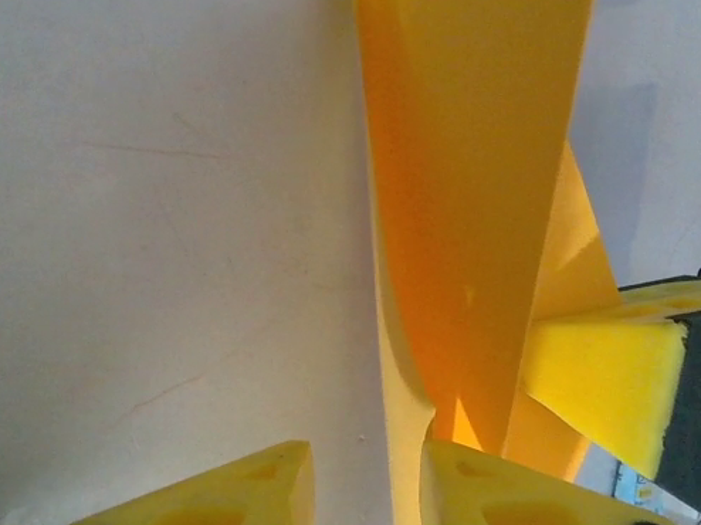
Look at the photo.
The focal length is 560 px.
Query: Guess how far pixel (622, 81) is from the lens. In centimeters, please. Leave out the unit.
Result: 26.4
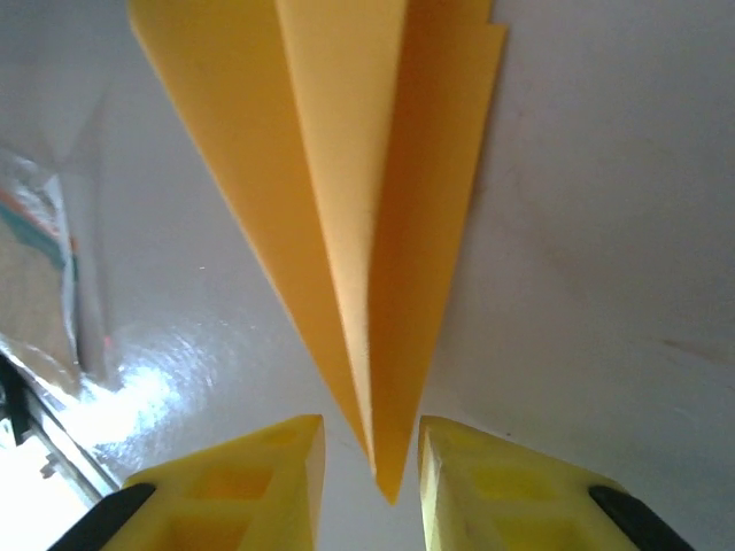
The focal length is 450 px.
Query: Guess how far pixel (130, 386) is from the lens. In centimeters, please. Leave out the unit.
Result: 19.8
